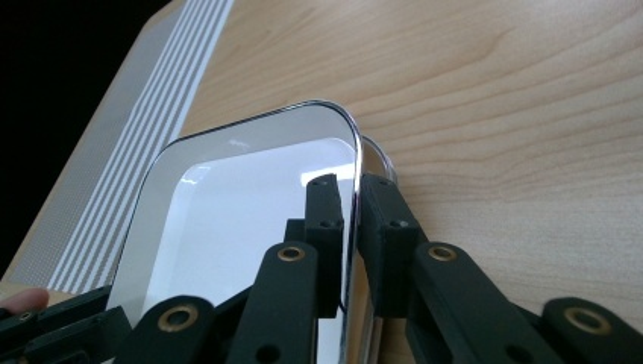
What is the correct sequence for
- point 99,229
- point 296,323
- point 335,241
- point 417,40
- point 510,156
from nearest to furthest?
point 296,323 → point 335,241 → point 510,156 → point 417,40 → point 99,229

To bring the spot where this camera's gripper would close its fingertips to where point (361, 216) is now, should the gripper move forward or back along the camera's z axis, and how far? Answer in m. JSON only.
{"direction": "back", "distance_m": 0.021}

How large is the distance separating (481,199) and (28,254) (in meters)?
0.534

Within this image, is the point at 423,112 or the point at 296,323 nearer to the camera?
the point at 296,323

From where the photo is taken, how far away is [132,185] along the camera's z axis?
31.9 cm

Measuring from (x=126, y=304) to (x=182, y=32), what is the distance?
15.69 inches

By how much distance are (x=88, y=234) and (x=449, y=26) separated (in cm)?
36.6

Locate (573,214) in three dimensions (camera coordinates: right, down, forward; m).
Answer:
(0.081, 0.011, 0.105)

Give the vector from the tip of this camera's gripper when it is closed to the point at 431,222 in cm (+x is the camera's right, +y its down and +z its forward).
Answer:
(3.5, 1.0, 1.9)

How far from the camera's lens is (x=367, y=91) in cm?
18.6

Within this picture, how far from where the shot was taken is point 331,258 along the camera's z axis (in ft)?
0.249

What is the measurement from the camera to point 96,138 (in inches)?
18.59

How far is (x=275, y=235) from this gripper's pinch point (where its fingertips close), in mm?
65

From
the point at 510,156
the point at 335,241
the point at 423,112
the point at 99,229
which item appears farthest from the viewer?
the point at 99,229

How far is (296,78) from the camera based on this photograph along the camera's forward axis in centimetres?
23.5

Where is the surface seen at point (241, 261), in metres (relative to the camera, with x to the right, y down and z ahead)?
(-0.041, 0.042, 0.172)

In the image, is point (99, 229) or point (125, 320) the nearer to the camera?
point (125, 320)

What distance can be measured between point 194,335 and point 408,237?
4.7 cm

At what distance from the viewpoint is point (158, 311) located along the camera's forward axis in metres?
0.056

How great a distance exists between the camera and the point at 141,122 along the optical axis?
38.5 centimetres

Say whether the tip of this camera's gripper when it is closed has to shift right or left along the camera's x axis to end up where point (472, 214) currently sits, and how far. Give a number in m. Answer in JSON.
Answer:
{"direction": "right", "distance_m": 0.048}

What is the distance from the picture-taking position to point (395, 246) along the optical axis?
7.5cm

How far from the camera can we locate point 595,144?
0.362 ft

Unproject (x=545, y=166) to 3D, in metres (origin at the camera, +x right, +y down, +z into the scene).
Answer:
(0.080, -0.006, 0.116)

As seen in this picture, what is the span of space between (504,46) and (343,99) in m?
0.085

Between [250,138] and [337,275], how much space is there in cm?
11.9

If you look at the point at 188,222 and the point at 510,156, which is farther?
the point at 188,222
